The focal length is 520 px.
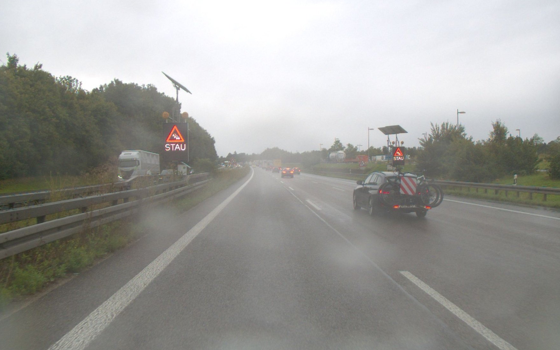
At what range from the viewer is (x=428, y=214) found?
48.7 feet

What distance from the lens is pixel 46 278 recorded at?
6490 millimetres

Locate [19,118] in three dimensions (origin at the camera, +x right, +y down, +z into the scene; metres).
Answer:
(-28.61, -5.96, 56.32)

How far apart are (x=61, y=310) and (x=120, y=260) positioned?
3117 millimetres

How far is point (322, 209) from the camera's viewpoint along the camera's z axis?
782 inches

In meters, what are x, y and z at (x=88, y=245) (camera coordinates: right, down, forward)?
(-3.10, 1.09, 8.36)

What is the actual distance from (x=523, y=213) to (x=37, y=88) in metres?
68.8

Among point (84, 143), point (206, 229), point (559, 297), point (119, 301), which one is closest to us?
point (119, 301)

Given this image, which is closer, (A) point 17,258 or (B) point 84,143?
(A) point 17,258

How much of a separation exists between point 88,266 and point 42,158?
59635mm

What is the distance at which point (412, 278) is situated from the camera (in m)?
7.49

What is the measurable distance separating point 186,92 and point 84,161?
173 feet

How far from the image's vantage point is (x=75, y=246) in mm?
7875

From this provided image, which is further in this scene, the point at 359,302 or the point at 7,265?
the point at 7,265

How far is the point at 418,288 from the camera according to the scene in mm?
6850

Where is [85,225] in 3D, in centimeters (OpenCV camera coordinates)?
(-333, 82, 879)

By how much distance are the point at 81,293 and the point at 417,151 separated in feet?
166

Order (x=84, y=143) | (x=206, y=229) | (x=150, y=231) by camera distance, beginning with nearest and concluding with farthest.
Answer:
(x=150, y=231) < (x=206, y=229) < (x=84, y=143)

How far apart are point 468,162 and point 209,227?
32.7 meters

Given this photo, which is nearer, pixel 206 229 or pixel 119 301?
pixel 119 301

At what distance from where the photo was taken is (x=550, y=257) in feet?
31.0

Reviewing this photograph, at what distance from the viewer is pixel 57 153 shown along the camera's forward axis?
6691 centimetres

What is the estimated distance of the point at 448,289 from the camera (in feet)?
22.5
